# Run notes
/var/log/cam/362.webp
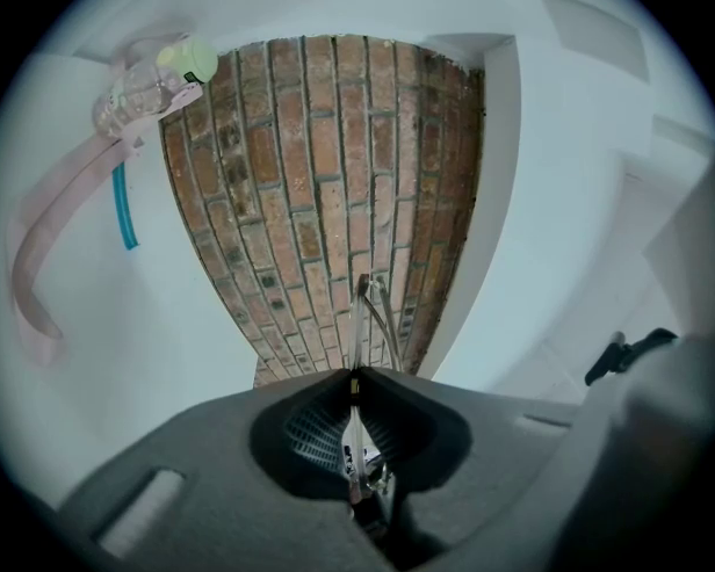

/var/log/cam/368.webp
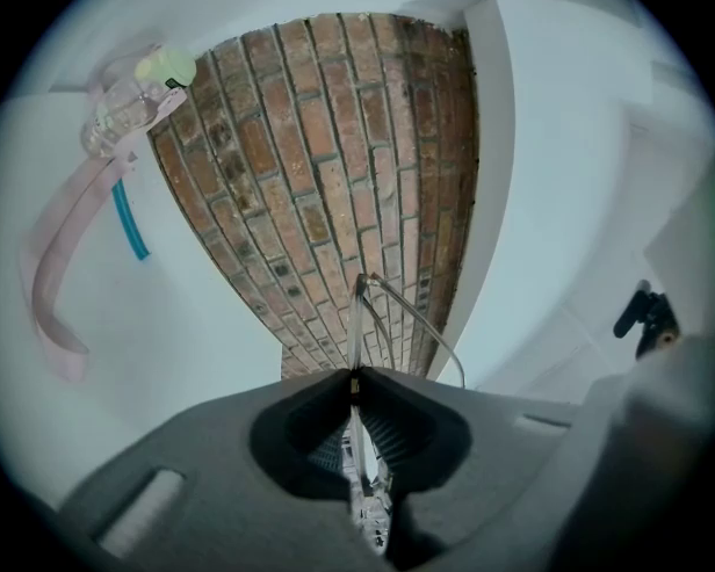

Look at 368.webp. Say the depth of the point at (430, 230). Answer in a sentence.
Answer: From the look of it, the point at (430, 230) is 18 in from the camera.
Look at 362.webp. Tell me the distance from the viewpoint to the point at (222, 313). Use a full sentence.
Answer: The distance between the camera and the point at (222, 313) comes out to 16 in.
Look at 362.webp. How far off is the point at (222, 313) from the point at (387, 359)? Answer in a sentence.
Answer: The 3D distance between the point at (387, 359) and the point at (222, 313) comes to 27 in.
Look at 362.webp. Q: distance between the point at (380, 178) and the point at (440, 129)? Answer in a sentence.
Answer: Between the point at (380, 178) and the point at (440, 129), the distance is 7 in.
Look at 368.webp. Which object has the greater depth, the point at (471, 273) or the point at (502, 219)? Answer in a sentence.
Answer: In terms of distance to the camera, between the point at (471, 273) and the point at (502, 219) the larger belongs to the point at (471, 273).
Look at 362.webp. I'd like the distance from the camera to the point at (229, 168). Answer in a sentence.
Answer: The range from the camera to the point at (229, 168) is 10 in.
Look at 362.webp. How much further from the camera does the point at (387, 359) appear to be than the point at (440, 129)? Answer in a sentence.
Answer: The point at (387, 359) is more remote from the camera than the point at (440, 129) by 20 in.
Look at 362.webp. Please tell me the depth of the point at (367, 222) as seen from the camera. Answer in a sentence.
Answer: From the lens, the point at (367, 222) is about 15 in away.
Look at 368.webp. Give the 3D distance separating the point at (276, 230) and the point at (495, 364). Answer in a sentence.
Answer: Measured point to point, the point at (276, 230) and the point at (495, 364) are 63 in apart.
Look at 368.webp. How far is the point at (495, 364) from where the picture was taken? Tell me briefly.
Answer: The depth of the point at (495, 364) is 43 in.
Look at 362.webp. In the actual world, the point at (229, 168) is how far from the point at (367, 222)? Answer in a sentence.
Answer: The point at (229, 168) and the point at (367, 222) are 12 in apart.
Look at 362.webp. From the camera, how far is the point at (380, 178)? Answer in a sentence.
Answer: Looking through the camera, the point at (380, 178) is about 13 in away.
